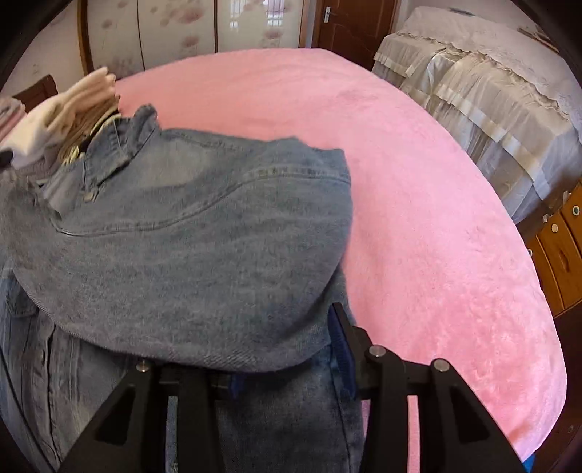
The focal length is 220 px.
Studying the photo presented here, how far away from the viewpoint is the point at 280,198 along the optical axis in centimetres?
16.2

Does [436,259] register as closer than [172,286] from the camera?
No

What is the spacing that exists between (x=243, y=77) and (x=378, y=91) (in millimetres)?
349

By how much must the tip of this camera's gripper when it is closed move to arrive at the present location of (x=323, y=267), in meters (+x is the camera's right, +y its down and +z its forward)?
(0.020, -0.025, 0.012)

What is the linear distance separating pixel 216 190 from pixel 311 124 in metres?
0.184

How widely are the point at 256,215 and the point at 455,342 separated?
0.605 feet

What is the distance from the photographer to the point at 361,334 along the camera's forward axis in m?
0.092

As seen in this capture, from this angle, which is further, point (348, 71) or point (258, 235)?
point (348, 71)

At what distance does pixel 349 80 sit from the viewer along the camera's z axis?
46.5 cm

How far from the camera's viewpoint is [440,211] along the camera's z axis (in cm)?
20.5

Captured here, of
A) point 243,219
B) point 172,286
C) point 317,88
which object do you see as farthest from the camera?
point 317,88

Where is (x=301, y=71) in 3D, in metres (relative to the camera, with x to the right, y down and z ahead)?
(0.028, -0.513, 0.491)

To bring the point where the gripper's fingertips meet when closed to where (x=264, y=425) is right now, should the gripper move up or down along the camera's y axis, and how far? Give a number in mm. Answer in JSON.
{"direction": "down", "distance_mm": 67}

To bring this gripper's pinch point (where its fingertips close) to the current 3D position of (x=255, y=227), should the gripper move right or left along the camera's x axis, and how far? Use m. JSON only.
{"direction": "left", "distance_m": 0.026}

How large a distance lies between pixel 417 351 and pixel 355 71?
2.691 ft

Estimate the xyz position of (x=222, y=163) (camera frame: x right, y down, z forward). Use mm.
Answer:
(-73, -92, 217)

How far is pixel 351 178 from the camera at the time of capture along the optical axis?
0.712 feet

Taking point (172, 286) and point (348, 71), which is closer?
point (172, 286)

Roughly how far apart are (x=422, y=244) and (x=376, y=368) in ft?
0.479

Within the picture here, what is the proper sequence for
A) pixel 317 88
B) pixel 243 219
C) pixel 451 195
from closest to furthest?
1. pixel 243 219
2. pixel 451 195
3. pixel 317 88

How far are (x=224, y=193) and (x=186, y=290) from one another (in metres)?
0.090

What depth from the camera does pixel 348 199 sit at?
0.597 ft

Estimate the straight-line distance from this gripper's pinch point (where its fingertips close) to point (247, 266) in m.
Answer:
0.038

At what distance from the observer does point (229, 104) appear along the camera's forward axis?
0.325 m

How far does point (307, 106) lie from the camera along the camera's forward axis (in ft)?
1.050

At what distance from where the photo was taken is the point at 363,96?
0.386 m

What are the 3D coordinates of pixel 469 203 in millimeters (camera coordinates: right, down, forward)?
(238, -62, 224)
